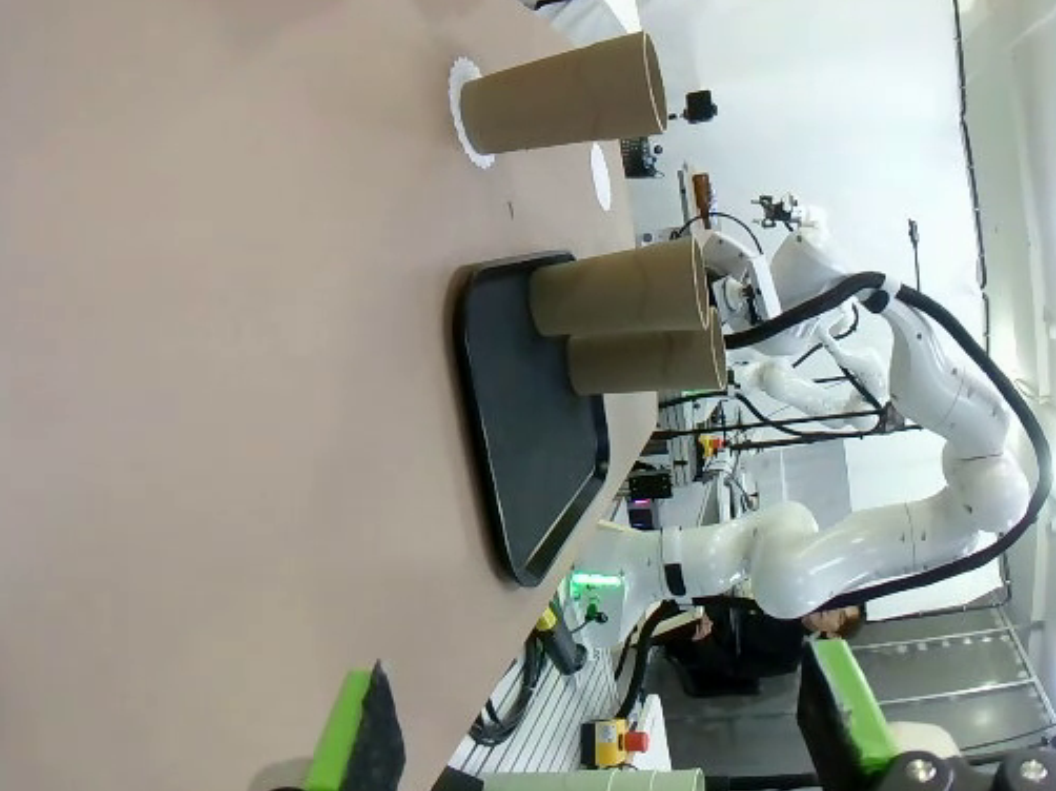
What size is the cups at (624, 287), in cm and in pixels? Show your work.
Real size ≈ 15.9 cm
Endpoints: (532, 292), (706, 283)
Size in the image = √((706 − 532)² + (292 − 283)²) = 174 px
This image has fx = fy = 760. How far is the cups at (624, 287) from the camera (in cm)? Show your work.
Distance from the camera = focal length × real size ÷ size in the image = 760 × 15.9 ÷ 174 = 69.4 cm
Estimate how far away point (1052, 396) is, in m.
3.617
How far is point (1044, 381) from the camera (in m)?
3.738
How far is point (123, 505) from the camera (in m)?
0.243
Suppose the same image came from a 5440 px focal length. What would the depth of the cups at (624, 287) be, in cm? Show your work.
Distance from the camera = focal length × real size ÷ size in the image = 5440 × 15.9 ÷ 174 = 497.1 cm
